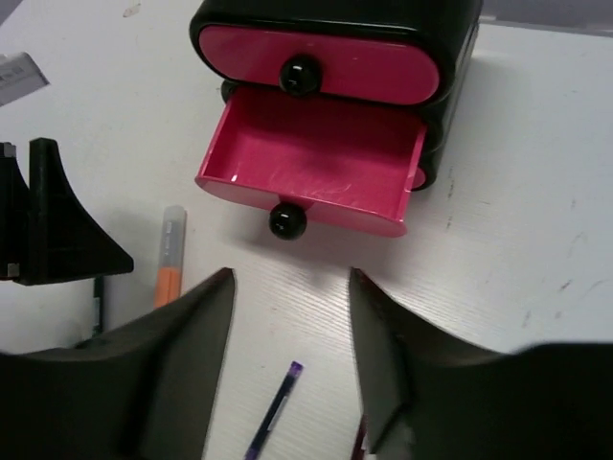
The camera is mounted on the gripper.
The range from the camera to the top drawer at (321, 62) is 25 centimetres.
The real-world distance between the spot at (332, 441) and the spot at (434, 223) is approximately 21 centimetres.
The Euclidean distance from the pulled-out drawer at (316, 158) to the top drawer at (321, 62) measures 9 centimetres.
